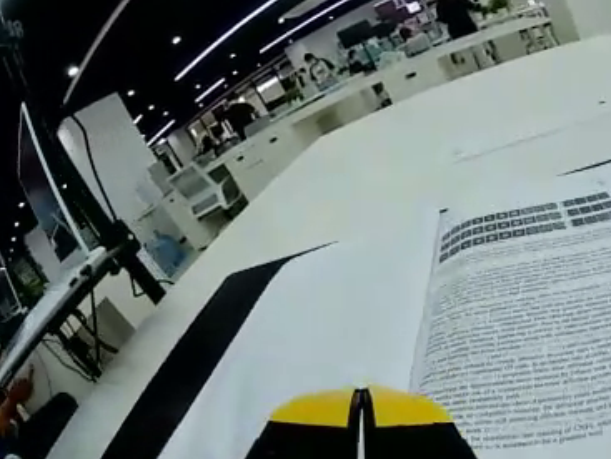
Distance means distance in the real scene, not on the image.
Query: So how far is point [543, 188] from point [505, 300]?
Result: 0.114 m.
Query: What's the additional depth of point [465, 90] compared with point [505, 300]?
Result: 0.507 m.
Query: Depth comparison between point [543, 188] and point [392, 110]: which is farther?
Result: Point [392, 110].
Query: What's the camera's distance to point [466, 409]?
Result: 0.122 m.
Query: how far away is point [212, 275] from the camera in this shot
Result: 0.505 m.
